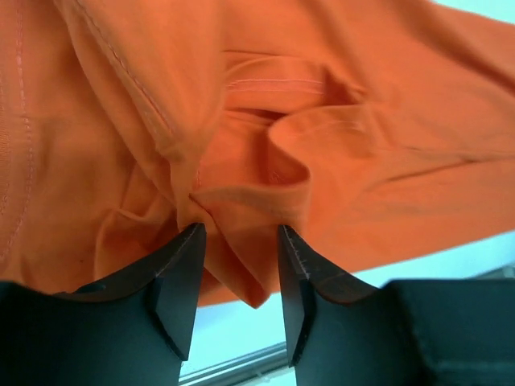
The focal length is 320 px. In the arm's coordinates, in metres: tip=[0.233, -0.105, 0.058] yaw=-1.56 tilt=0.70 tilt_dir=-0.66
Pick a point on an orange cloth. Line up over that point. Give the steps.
Orange cloth: at (351, 122)
Where the gripper would land: (233, 224)
Error right in the picture: about 0.093 m
Error up in the picture: about 0.041 m
Picture right, in the arm's axes = (cos(yaw), sin(yaw)) = (cos(-1.56), sin(-1.56)) = (0.011, -1.000)
Picture up, in the arm's axes = (-sin(yaw), cos(yaw)) = (1.000, 0.011)
Move = error right * picture right + error up * picture up = 0.093 * (0.011, -1.000) + 0.041 * (1.000, 0.011) = (0.042, -0.093) m
Target = tip + move = (0.233, -0.105) + (0.042, -0.093) = (0.275, -0.198) m
Distance to move = sqrt(0.042^2 + (-0.093)^2) = 0.102 m
Lined up before the move (within 0.02 m)? 0.102 >= 0.02, so no
